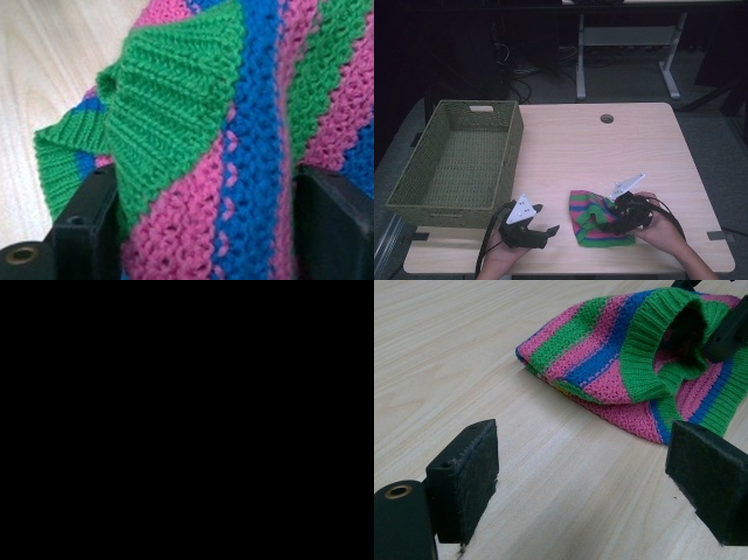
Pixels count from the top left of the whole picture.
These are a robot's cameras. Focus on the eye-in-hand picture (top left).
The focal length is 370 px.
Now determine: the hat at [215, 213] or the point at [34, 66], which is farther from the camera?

The point at [34, 66].

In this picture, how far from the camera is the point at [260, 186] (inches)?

2.8 in.

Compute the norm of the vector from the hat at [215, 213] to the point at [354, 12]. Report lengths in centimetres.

5.8 cm.

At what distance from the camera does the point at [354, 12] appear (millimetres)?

87 mm.

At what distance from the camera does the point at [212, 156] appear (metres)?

0.074 m.

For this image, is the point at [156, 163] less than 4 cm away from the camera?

No.

